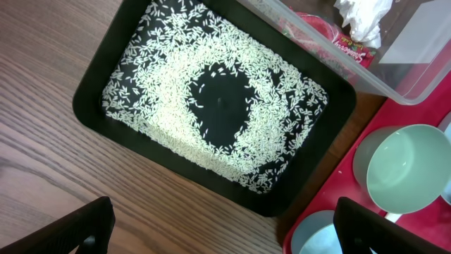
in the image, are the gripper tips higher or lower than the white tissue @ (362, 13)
Lower.
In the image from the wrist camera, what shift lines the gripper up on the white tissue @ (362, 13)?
Right by 150 millimetres; up by 76 millimetres.
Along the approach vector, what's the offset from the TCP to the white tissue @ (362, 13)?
~208 millimetres.
